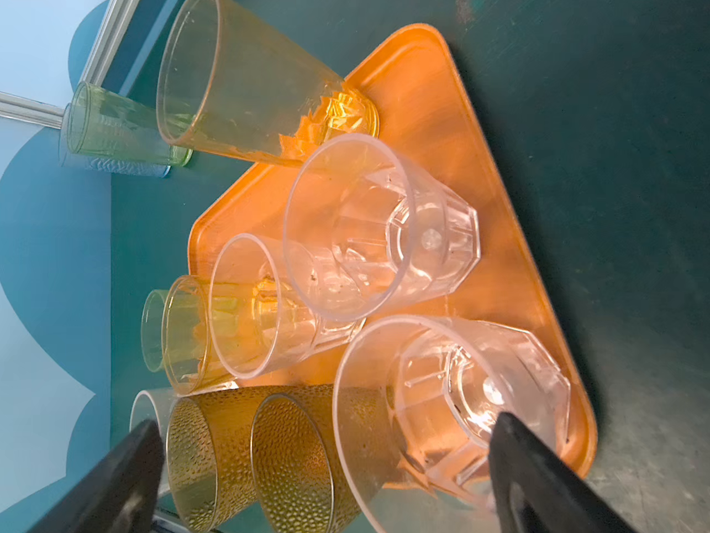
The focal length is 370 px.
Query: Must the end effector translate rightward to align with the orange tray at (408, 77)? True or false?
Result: True
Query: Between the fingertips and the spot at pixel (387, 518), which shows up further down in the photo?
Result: The spot at pixel (387, 518).
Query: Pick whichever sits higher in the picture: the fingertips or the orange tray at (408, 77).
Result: The orange tray at (408, 77).
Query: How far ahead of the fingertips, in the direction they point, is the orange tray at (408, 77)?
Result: Roughly 22.3 centimetres.
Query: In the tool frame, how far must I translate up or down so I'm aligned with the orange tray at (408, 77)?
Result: Up: 5.5 centimetres.
